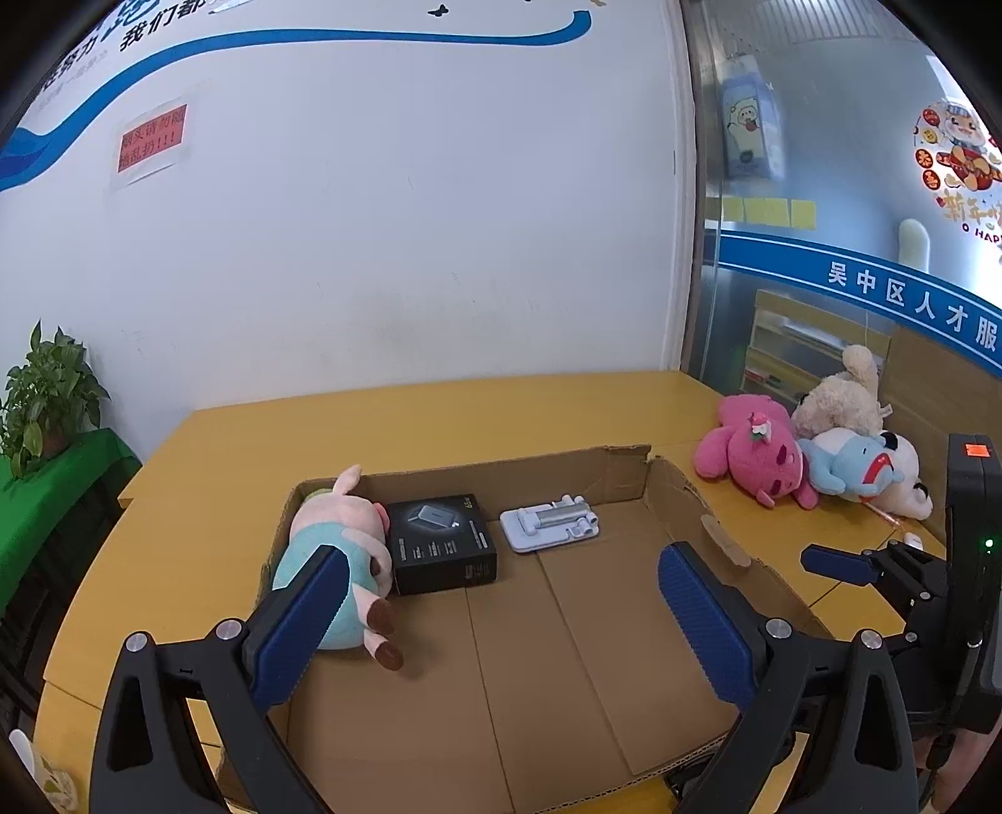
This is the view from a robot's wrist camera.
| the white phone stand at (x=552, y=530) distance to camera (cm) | 42 |
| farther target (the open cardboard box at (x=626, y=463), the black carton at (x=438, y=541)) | open cardboard box |
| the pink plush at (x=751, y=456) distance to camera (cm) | 48 |
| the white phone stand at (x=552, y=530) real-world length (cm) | 11 |
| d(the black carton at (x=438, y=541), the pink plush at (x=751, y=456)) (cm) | 45 |
